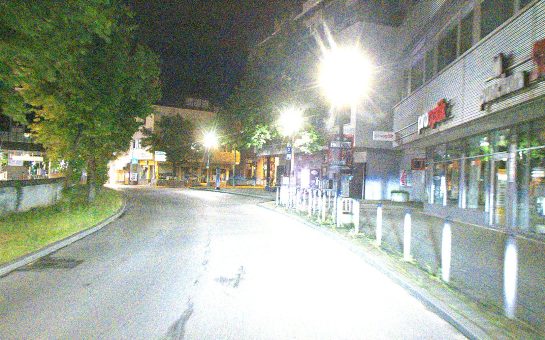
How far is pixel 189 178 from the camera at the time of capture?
65644 millimetres

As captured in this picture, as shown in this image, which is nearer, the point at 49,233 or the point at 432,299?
the point at 432,299

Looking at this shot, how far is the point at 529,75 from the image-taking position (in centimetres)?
1077

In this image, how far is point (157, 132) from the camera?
67453 mm

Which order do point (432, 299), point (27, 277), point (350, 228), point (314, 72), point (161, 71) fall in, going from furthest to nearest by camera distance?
point (314, 72) > point (161, 71) > point (350, 228) > point (27, 277) > point (432, 299)

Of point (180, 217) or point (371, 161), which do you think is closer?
point (180, 217)

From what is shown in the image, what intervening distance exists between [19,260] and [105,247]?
2.45 meters

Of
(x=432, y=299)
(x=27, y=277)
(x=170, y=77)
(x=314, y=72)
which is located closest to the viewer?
(x=432, y=299)

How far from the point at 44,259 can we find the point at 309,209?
48.9 feet

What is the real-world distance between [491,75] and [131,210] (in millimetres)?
15731

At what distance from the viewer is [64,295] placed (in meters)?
6.99

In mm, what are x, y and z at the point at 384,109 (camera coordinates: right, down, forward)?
(7314, -3781, 34630)

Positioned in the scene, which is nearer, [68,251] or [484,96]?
[68,251]

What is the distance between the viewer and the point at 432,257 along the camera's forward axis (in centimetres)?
969

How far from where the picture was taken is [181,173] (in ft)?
232

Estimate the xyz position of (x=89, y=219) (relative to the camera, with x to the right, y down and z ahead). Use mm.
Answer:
(-5301, 1363, 15653)

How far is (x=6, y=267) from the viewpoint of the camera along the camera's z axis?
8.47 metres

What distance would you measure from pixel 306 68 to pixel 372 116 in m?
5.37

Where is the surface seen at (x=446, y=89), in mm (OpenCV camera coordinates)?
(5633, -2496, 17027)

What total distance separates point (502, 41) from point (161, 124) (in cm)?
5679

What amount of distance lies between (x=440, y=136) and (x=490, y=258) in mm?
10620

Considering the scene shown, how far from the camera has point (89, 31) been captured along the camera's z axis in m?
10.1

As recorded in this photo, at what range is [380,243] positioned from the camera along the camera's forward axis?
11.4 meters
